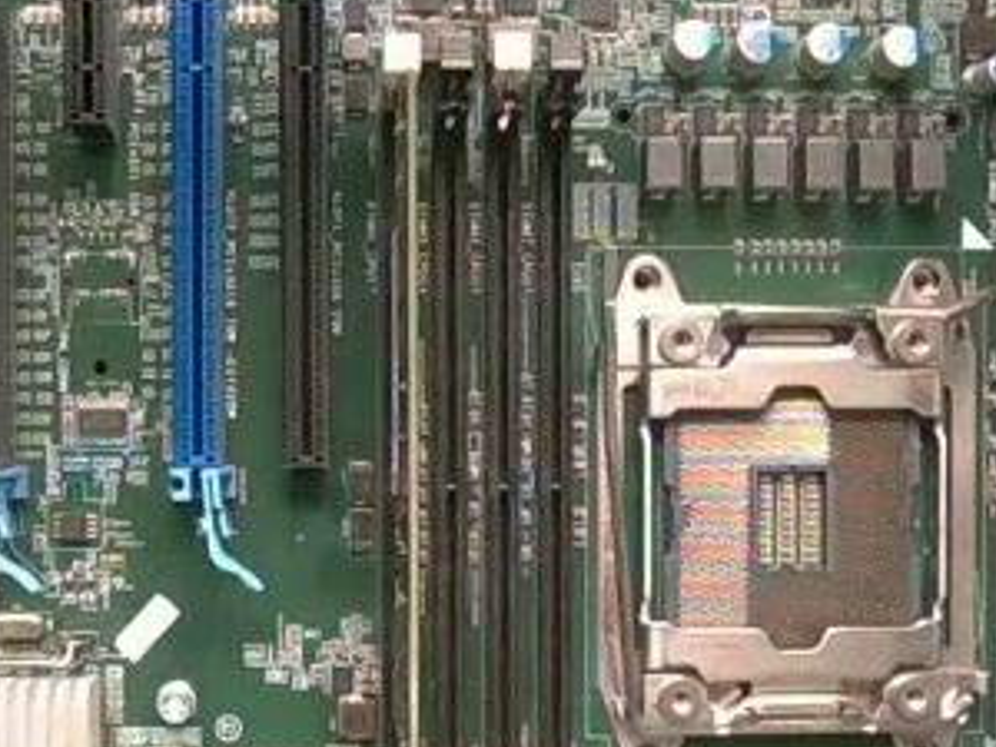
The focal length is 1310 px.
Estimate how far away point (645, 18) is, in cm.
25.9
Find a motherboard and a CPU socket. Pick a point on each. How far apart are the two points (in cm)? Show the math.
Motherboard: at (433, 416), depth ≈ 25.7 cm
CPU socket: at (785, 463), depth ≈ 25.8 cm
Gap across the image ≈ 7.0 cm
Depth gap = 25.8 − 25.7 = 0.1 cm
Distance = √(gap across the image² + depth gap²) = √(7.0² + 0.1²) = 7.0 cm
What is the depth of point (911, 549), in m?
0.259
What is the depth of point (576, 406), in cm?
25.9
